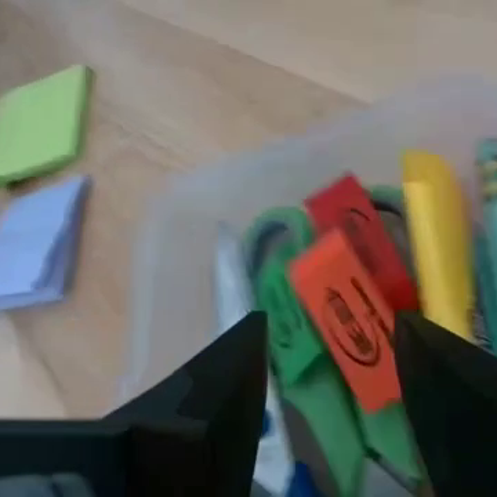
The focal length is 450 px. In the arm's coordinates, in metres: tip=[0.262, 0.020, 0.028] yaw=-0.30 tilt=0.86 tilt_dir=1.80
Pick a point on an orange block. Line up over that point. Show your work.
Orange block: at (347, 320)
Where the gripper would land: (362, 338)
Error right in the image: about -0.005 m
Error up in the image: about 0.005 m
Image right, in the arm's axes = (cos(yaw), sin(yaw)) = (cos(-0.30), sin(-0.30)) = (0.955, -0.296)
Image up, in the arm's axes = (-sin(yaw), cos(yaw)) = (0.296, 0.955)
Move = error right * image right + error up * image up = -0.005 * (0.955, -0.296) + 0.005 * (0.296, 0.955) = (-0.003, 0.006) m
New position = tip + move = (0.262, 0.020) + (-0.003, 0.006) = (0.259, 0.026) m
Distance to move = sqrt((-0.003)^2 + 0.006^2) = 0.007 m
Lined up before moving (within 0.02 m)? 0.007 < 0.02, so yes
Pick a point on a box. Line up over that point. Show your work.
Box: at (188, 220)
Where the gripper would land: (362, 338)
Error right in the image: about -0.094 m
Error up in the image: about 0.066 m
Image right, in the arm's axes = (cos(yaw), sin(yaw)) = (cos(-0.30), sin(-0.30)) = (0.955, -0.296)
Image up, in the arm's axes = (-sin(yaw), cos(yaw)) = (0.296, 0.955)
Move = error right * image right + error up * image up = -0.094 * (0.955, -0.296) + 0.066 * (0.296, 0.955) = (-0.070, 0.091) m
New position = tip + move = (0.262, 0.020) + (-0.070, 0.091) = (0.192, 0.111) m
Distance to move = sqrt((-0.070)^2 + 0.091^2) = 0.115 m
Lined up before moving (within 0.02 m)? 0.115 >= 0.02, so no
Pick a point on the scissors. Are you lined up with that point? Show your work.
Scissors: at (298, 228)
Where the gripper would land: (362, 338)
Error right in the image: about -0.026 m
Error up in the image: about 0.043 m
Image right, in the arm's axes = (cos(yaw), sin(yaw)) = (cos(-0.30), sin(-0.30)) = (0.955, -0.296)
Image up, in the arm's axes = (-sin(yaw), cos(yaw)) = (0.296, 0.955)
Move = error right * image right + error up * image up = -0.026 * (0.955, -0.296) + 0.043 * (0.296, 0.955) = (-0.012, 0.049) m
New position = tip + move = (0.262, 0.020) + (-0.012, 0.049) = (0.250, 0.069) m
Distance to move = sqrt((-0.012)^2 + 0.049^2) = 0.050 m
Lined up (within 0.02 m)? 0.050 >= 0.02, so no
